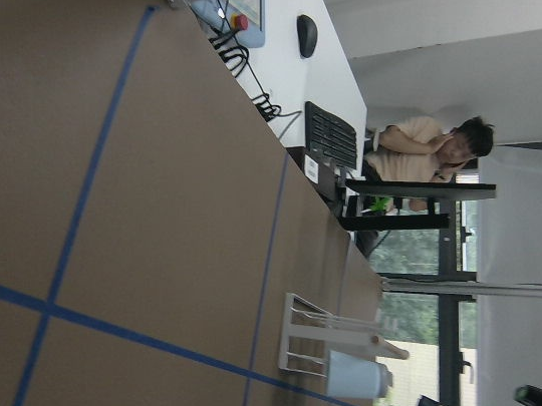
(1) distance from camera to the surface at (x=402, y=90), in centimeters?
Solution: 256.2 cm
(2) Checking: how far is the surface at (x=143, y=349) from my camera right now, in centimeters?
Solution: 50.8 cm
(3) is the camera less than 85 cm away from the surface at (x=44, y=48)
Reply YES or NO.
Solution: YES
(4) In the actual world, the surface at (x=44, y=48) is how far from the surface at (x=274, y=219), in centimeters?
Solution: 49.1 cm
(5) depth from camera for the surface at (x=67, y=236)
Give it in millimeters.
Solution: 423 mm
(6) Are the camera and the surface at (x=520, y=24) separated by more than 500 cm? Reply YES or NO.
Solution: NO
